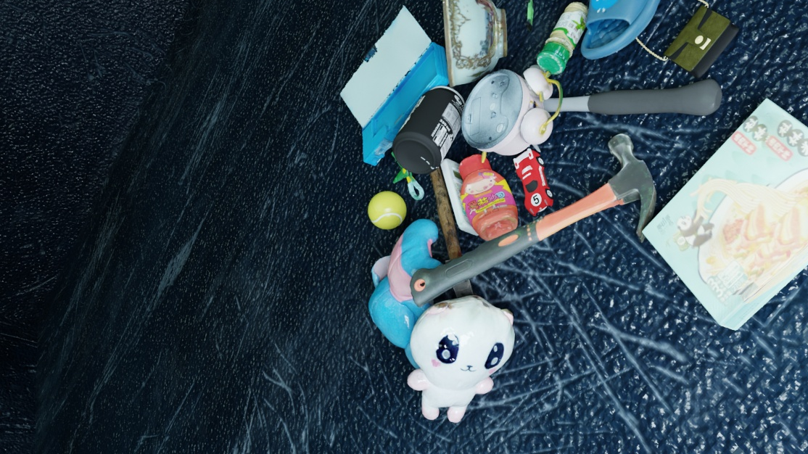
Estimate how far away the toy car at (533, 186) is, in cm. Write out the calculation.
Edges: (526, 148), (543, 210)
Real span ≈ 8.9 cm
Span in the image = √((543 − 526)² + (210 − 148)²) = 64 px
Focal length ≈ 670 px
Distance from the camera = focal length × real span ÷ span in the image = 670 × 8.9 ÷ 64 = 93.2 cm
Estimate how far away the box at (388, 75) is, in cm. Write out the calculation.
Edges: (443, 48), (362, 142)
Real span ≈ 22.4 cm
Span in the image = √((443 − 362)² + (142 − 48)²) = 124 px
Distance from the camera = focal length × real span ÷ span in the image = 670 × 22.4 ÷ 124 = 121.0 cm
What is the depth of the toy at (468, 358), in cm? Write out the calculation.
Edges: (457, 298), (457, 422)
Real span ≈ 16.4 cm
Span in the image = 422 − 298 = 124 px
Distance from the camera = focal length × real span ÷ span in the image = 670 × 16.4 ÷ 124 = 88.6 cm
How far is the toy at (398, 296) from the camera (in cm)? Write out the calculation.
Edges: (419, 219), (392, 343)
Real span ≈ 18.8 cm
Span in the image = √((419 − 392)² + (343 − 219)²) = 127 px
Distance from the camera = focal length × real span ÷ span in the image = 670 × 18.8 ÷ 127 = 99.2 cm
